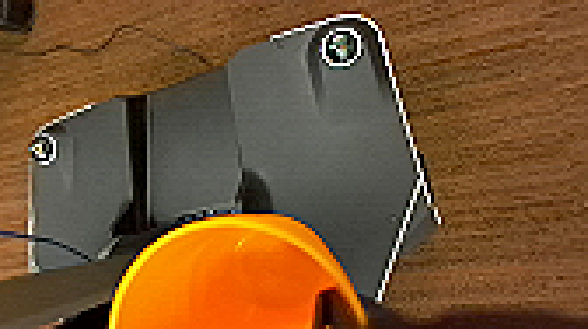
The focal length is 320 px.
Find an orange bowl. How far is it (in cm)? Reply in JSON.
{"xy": [232, 274], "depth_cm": 16.1}
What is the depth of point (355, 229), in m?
0.395
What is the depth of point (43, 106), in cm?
86.5
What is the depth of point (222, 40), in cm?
71.8
